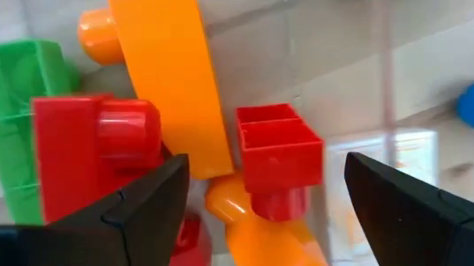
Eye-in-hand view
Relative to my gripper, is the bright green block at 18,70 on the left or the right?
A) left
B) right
A
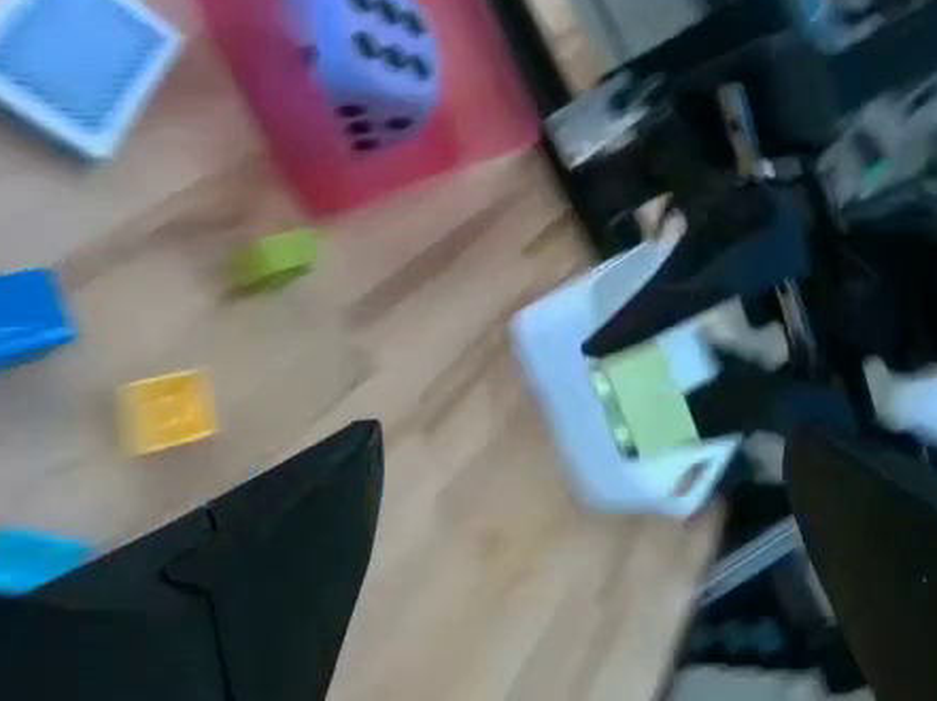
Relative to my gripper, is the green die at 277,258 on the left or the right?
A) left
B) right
A
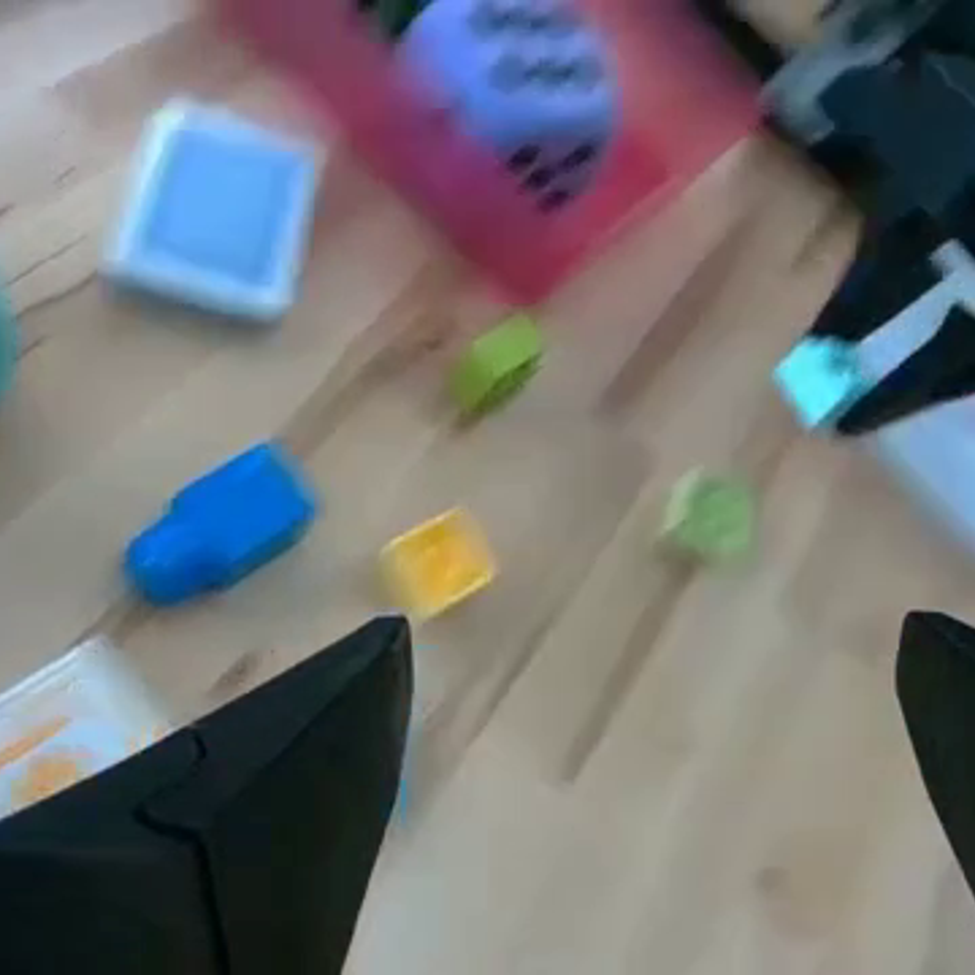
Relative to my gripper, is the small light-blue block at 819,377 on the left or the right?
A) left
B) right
B
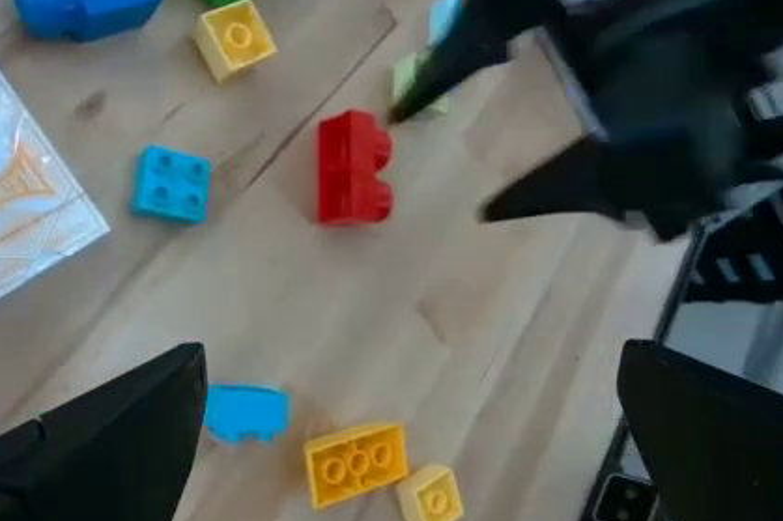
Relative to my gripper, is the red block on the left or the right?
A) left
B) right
A
